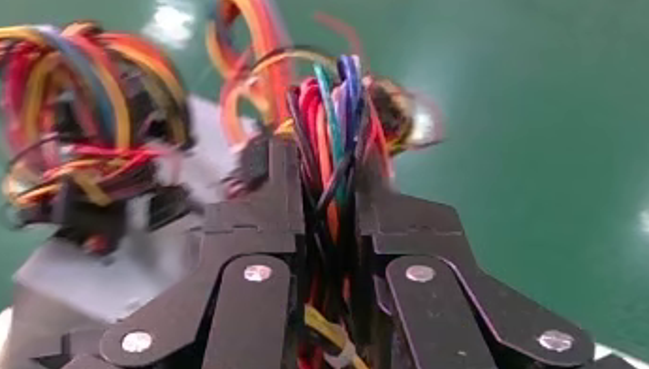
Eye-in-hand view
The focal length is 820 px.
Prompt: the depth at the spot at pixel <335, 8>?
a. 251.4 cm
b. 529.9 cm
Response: a

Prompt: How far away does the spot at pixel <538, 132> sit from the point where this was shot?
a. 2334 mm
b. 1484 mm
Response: a

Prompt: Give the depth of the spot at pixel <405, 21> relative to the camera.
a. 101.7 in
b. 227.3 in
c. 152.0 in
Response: a

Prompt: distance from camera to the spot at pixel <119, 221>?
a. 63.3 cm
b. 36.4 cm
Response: b

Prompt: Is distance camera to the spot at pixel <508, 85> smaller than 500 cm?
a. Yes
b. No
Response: a

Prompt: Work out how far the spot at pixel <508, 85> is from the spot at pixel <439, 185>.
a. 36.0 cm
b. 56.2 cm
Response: b

